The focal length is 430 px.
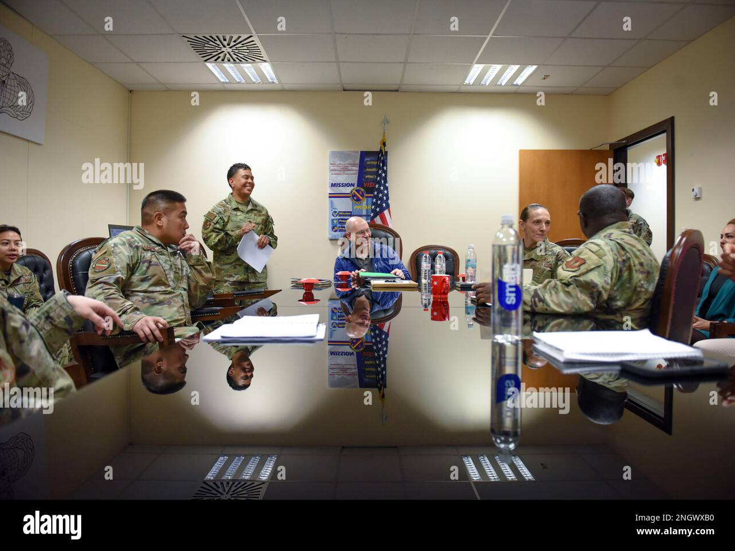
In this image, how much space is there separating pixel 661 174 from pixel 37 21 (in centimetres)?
654

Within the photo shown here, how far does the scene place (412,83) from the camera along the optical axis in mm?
4972

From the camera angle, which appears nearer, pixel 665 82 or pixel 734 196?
pixel 734 196

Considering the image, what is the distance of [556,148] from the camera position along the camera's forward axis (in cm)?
530

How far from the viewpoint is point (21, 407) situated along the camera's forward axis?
569 millimetres

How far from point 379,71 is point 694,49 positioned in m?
2.94

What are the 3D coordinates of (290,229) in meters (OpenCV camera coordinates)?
(-0.93, -0.56, 5.25)

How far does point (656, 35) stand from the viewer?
388 cm

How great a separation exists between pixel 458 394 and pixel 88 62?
544 centimetres

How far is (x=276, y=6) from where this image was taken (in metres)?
3.46

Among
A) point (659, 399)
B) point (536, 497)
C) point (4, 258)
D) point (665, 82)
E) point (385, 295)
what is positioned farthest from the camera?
point (665, 82)

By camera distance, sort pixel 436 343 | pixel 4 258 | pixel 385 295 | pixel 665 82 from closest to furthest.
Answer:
1. pixel 436 343
2. pixel 385 295
3. pixel 4 258
4. pixel 665 82

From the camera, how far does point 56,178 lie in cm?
409

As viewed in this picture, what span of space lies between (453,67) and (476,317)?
3865 mm

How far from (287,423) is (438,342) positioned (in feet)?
1.90

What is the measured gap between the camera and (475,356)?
0.89 m

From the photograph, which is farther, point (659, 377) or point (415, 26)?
point (415, 26)

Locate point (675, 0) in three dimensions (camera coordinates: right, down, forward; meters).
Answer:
(2.38, -2.13, 3.34)

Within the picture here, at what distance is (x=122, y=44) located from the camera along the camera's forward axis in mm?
4085

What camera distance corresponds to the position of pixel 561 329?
116 centimetres

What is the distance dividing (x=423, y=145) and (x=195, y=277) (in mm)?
3780

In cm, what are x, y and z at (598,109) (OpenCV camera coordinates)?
(282, -203, 530)

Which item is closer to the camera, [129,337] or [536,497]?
[536,497]
